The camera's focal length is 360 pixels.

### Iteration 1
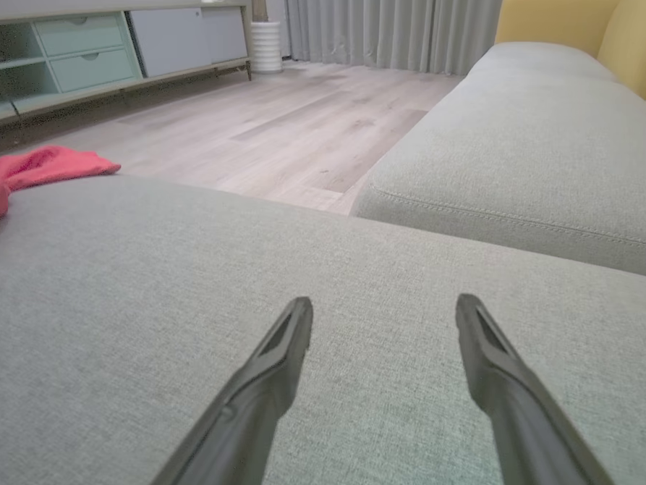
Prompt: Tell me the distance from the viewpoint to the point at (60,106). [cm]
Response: about 225 cm

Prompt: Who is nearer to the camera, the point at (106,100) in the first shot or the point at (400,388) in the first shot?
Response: the point at (400,388) in the first shot


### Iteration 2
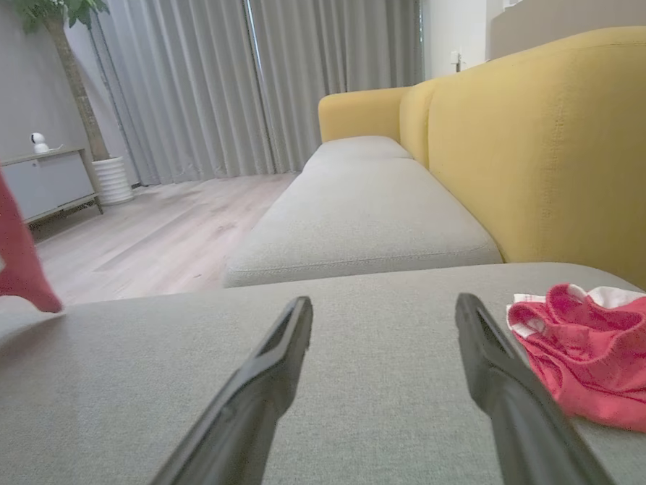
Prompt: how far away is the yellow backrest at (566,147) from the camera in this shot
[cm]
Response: about 51 cm

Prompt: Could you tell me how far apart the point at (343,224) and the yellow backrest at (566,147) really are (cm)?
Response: about 43 cm

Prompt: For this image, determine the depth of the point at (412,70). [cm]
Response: about 349 cm

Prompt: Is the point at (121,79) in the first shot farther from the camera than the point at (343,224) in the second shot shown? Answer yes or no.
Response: yes

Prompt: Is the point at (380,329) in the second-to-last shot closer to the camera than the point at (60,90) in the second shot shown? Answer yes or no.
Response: yes

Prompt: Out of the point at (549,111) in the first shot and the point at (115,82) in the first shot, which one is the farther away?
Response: the point at (115,82) in the first shot

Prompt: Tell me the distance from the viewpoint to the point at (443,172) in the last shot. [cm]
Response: about 126 cm

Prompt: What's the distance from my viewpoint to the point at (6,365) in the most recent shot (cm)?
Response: about 41 cm

